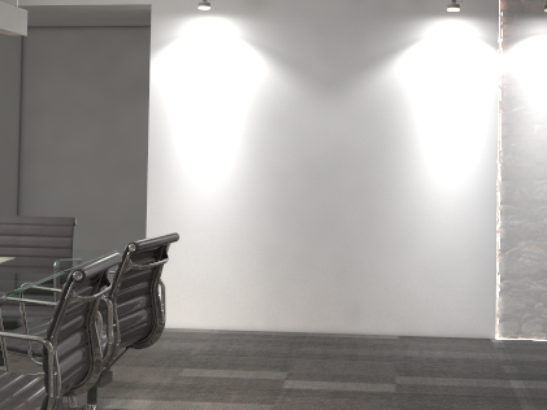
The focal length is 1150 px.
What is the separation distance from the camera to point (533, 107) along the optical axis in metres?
5.17

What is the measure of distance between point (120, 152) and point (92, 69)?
0.66 meters

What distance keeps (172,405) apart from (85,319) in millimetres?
1729

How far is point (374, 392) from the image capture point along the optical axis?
558cm

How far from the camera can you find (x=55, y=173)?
28.7 feet

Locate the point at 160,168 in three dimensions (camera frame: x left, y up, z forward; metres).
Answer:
(0.71, 0.24, 7.27)

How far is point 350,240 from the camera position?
7172 mm

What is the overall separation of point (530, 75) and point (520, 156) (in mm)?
569

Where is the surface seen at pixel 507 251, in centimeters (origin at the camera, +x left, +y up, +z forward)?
(-129, -25, 638)

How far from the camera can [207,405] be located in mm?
5269

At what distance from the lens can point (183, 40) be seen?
721 cm

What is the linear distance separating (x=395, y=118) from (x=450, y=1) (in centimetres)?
80

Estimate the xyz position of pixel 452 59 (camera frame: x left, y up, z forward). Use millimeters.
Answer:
(-1107, 900, 7037)

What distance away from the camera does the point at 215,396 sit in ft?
17.9

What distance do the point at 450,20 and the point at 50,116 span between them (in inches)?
130

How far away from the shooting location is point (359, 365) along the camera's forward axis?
6231 millimetres

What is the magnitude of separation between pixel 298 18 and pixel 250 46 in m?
0.35

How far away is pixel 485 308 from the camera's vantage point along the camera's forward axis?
7106mm
